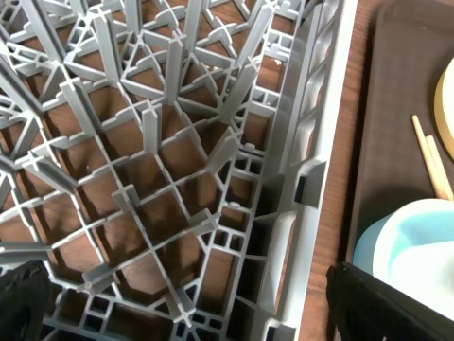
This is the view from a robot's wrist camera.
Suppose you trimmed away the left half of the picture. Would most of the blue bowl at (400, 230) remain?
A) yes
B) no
A

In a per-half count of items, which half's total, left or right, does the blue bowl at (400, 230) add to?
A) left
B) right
B

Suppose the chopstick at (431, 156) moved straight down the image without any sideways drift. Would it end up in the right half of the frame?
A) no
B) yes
B

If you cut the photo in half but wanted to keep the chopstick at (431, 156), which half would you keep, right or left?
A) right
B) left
A

